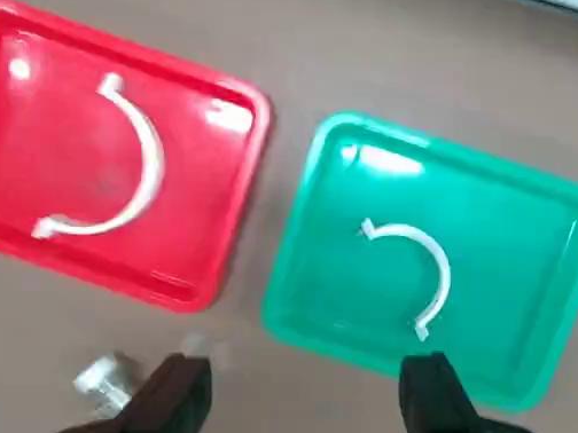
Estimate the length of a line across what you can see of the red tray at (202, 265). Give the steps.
Physical size: about 26.3 cm
Opposite edges: (54, 270), (131, 42)
Size in pixels = sqrt((131 - 54)^2 + (270 - 42)^2) = 241 px
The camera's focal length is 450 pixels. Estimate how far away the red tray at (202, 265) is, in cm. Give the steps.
Depth = focal length * physical size / size in pixels = 450 * 26.3 / 241 = 49.1 cm
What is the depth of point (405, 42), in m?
0.479
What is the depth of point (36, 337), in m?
0.525
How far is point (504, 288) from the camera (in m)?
0.509
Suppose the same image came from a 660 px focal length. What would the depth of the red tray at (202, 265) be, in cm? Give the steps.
Depth = focal length * physical size / size in pixels = 660 * 26.3 / 241 = 72.0 cm
